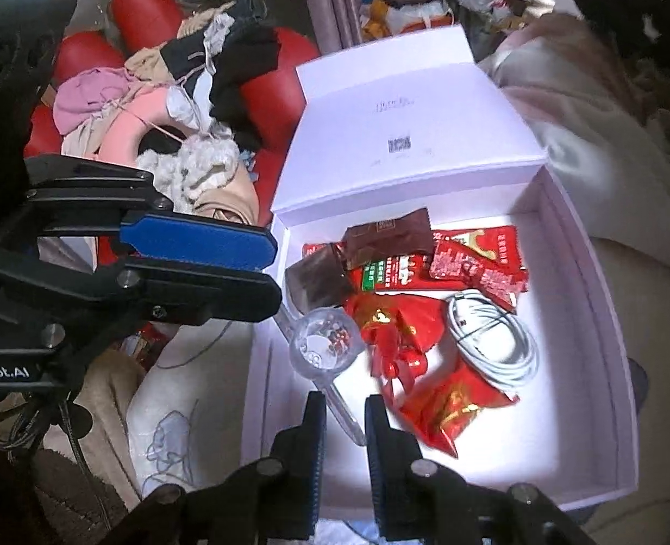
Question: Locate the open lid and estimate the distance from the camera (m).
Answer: (410,118), 0.286 meters

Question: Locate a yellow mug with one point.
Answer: I'd need a view that shows the yellow mug, and this one doesn't.

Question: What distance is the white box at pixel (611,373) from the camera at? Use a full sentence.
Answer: The z-distance from the camera to the white box at pixel (611,373) is 0.135 meters.

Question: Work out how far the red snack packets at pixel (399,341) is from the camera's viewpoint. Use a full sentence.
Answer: The scene depth at the red snack packets at pixel (399,341) is 0.207 meters.

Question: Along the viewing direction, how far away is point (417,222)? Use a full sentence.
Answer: The depth of point (417,222) is 0.254 meters.

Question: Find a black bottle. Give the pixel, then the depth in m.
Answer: I can't tell, because I don't see any black bottle.

